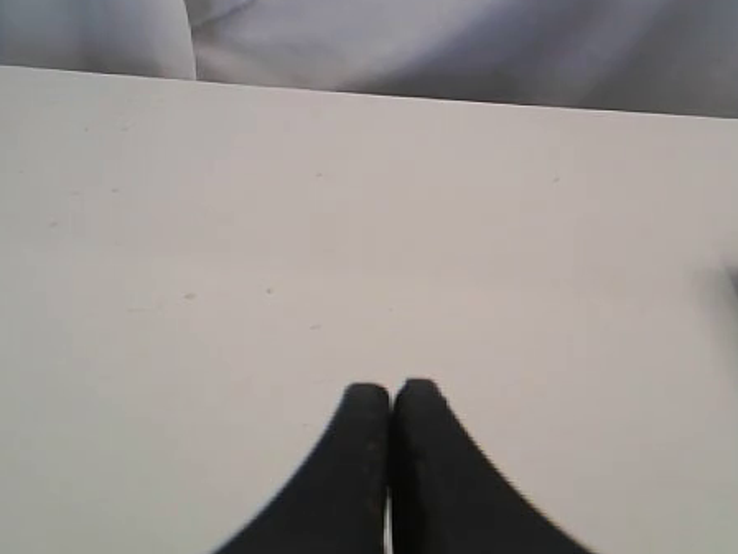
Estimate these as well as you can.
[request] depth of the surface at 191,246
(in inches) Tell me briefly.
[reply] The distance from the camera to the surface at 191,246 is 18.8 inches.
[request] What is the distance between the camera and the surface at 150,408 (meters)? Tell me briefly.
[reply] The surface at 150,408 has a depth from the camera of 0.370 meters.
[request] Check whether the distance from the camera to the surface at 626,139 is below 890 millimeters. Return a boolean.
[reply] true
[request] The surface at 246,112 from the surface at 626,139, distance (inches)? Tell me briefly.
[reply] The real-world distance between the surface at 246,112 and the surface at 626,139 is approximately 11.6 inches.
